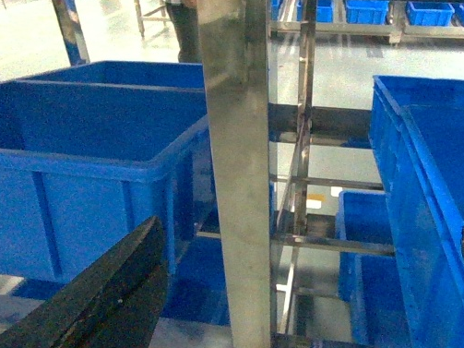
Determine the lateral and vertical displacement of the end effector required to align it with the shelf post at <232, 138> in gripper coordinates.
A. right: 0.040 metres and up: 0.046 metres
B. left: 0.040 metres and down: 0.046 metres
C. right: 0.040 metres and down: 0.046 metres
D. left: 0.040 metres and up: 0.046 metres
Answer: B
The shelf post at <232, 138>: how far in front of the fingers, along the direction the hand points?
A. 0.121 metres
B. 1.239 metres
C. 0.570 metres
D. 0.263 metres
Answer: A
